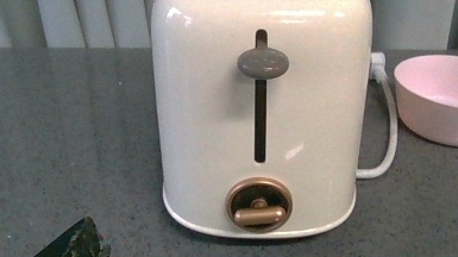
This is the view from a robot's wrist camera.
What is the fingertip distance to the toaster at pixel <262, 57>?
127 mm
